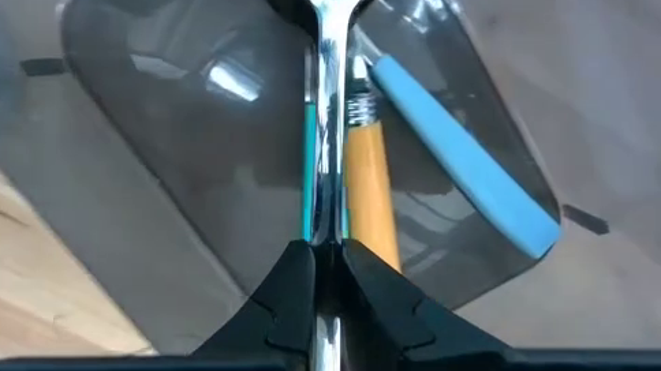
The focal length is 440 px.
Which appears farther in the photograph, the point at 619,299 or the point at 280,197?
the point at 619,299

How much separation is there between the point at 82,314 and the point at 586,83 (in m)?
0.214

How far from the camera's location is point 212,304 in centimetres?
18.0

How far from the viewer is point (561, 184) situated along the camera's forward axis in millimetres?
176

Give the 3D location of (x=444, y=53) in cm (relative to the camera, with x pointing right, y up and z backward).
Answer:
(3.9, 4.6, -16.0)

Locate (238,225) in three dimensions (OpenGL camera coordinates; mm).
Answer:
(-36, -16, -171)

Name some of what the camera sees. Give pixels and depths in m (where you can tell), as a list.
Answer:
- blue stick [456, 152]: 0.162 m
- clear container [185, 152]
- metal spoon [325, 109]: 0.109 m

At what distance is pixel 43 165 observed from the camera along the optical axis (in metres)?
0.160

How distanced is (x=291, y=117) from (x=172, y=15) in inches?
2.12

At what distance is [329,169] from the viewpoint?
108 millimetres

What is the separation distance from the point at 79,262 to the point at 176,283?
40 millimetres

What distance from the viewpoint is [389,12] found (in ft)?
0.507

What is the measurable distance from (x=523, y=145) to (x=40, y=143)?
18.0 centimetres

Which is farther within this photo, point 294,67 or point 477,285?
point 477,285

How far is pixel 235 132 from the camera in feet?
0.529

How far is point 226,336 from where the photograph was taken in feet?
0.205

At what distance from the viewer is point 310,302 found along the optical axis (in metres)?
0.075

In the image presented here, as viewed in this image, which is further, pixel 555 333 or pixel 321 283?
pixel 555 333
